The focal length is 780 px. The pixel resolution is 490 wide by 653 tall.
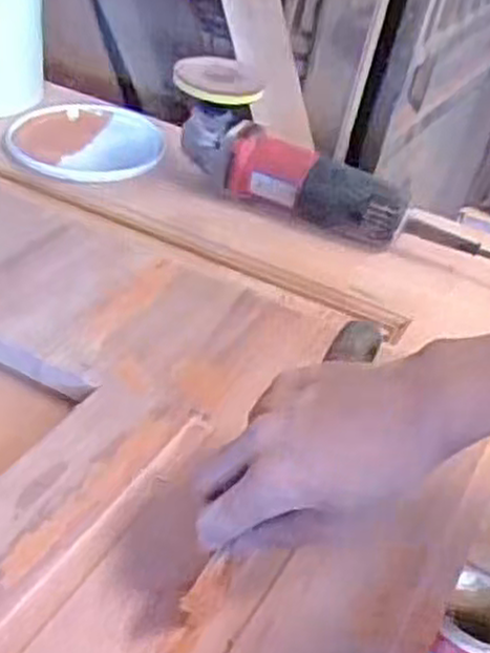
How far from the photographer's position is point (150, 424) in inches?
21.07

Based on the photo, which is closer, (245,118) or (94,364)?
(94,364)

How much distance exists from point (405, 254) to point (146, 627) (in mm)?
520

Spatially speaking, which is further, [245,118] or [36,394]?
[245,118]

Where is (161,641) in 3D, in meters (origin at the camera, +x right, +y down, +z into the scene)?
(-0.044, 0.168, 0.399)

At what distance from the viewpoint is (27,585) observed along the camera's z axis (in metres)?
0.413

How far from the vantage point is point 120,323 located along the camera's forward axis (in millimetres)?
606

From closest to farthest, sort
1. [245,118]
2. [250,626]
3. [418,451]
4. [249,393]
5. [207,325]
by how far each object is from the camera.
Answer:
[418,451] → [250,626] → [249,393] → [207,325] → [245,118]

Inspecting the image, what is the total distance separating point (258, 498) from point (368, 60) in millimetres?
1227

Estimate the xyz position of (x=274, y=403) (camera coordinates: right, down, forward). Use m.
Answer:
(0.014, 0.040, 0.400)

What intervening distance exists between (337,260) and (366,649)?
1.442 feet

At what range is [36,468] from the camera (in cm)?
48.5

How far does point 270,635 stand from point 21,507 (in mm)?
167

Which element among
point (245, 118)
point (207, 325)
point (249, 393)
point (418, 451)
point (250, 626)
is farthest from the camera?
point (245, 118)

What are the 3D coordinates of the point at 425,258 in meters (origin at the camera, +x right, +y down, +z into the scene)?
(0.174, -0.063, 0.815)

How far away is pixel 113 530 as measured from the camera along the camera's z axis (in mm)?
452

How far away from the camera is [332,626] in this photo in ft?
1.413

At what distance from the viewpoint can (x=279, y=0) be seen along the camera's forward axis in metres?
1.274

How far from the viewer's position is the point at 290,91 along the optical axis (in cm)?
140.9

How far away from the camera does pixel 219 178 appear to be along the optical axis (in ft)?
2.819

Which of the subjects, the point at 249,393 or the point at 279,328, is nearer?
the point at 249,393

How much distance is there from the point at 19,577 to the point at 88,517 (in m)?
0.058

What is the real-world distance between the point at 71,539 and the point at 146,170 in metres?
0.525
